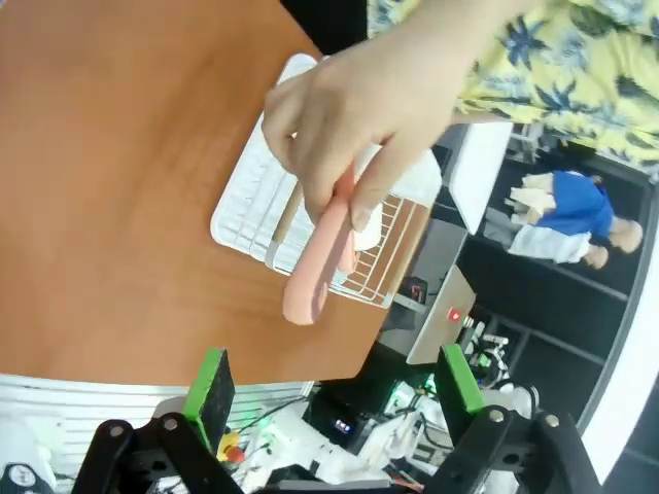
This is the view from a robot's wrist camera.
the surface at (586,326) farther than the surface at (145,42) by = 3.461 meters
depth at the surface at (223,93) = 0.439 meters
the surface at (152,365) to the surface at (223,93) dist = 0.398 meters
the surface at (586,326) ↔ the surface at (145,42) distance = 4.973 meters
